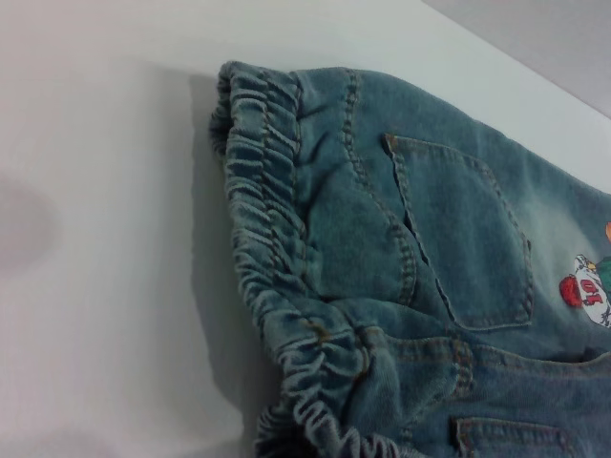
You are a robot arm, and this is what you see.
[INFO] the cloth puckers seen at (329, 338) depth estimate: 0.24 meters.
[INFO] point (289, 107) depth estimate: 0.29 meters.
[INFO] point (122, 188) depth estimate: 0.24 meters.
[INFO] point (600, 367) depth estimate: 0.38 meters.
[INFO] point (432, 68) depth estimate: 0.45 meters.
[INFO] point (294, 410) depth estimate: 0.22 meters.
